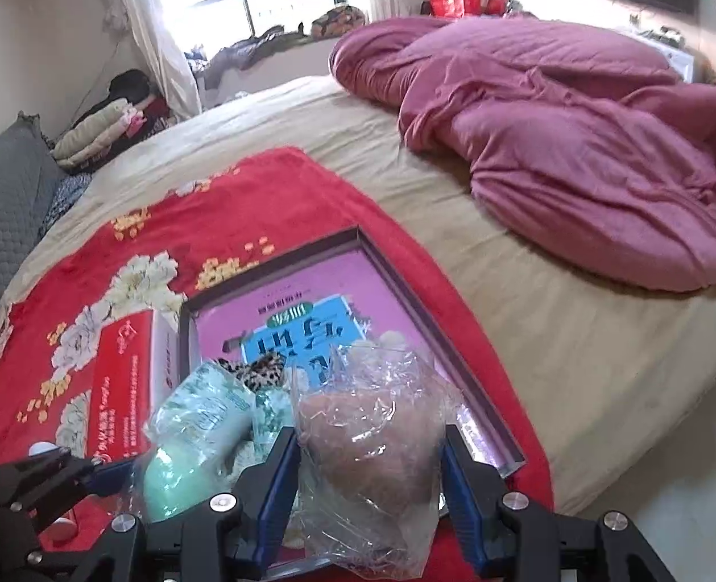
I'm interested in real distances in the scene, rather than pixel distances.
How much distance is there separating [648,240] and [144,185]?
1151 mm

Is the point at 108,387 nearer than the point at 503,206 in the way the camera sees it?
Yes

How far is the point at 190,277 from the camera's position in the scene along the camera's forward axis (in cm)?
45.7

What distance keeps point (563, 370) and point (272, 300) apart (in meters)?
0.302

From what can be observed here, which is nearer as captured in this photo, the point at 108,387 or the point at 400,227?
the point at 108,387

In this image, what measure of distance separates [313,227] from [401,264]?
160mm

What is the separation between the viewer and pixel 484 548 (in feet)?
0.182

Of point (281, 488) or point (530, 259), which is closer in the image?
point (281, 488)

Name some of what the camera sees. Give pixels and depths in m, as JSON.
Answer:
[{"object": "pinkish-brown sponge", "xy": [375, 448], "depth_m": 0.086}]

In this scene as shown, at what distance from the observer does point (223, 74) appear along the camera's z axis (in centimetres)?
226.1

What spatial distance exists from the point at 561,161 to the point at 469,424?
0.305 meters

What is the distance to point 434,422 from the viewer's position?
0.315ft

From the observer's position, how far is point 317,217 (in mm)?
488

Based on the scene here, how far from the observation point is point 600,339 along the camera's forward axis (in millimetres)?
276

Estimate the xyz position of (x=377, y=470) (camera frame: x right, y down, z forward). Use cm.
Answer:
(0.5, 4.8, 8.5)

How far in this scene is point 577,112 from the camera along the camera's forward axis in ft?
1.135

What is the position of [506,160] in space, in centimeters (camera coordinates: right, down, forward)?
(17.6, -16.5, 37.8)

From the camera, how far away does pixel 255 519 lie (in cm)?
6.5
